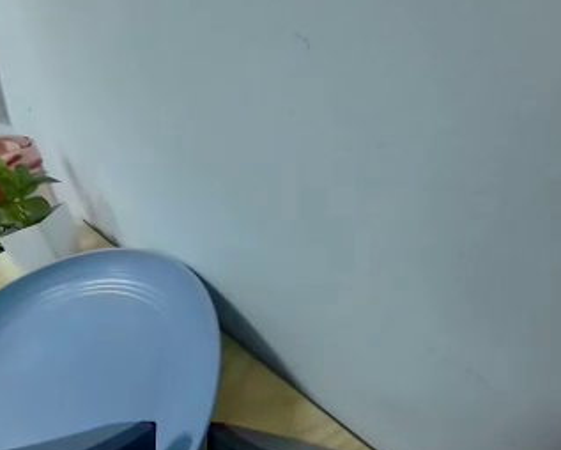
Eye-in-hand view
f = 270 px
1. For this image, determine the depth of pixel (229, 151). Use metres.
0.094 m
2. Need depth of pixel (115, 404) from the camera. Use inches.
3.9 in
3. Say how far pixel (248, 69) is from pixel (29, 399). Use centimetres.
20.7 cm
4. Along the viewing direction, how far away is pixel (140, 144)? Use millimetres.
134 mm
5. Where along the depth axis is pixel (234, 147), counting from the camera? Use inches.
3.6 in
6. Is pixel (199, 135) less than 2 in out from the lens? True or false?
False
